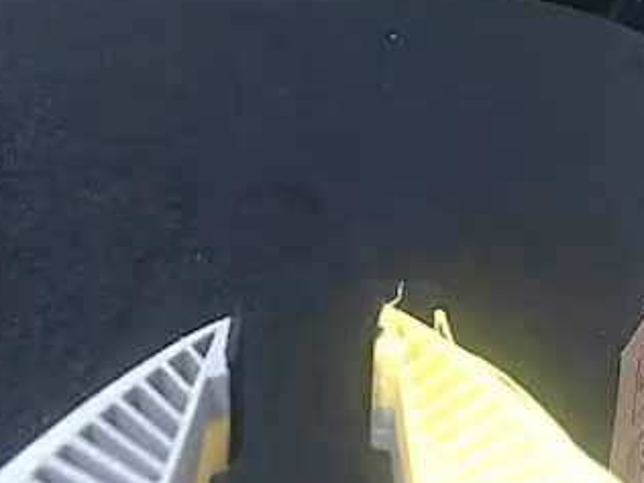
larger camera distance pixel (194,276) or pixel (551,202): Pixel (551,202).
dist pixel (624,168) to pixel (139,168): 17.9 cm.
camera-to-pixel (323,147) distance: 32.0 cm.
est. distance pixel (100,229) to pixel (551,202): 15.4 cm.
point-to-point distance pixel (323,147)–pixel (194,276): 7.5 cm.
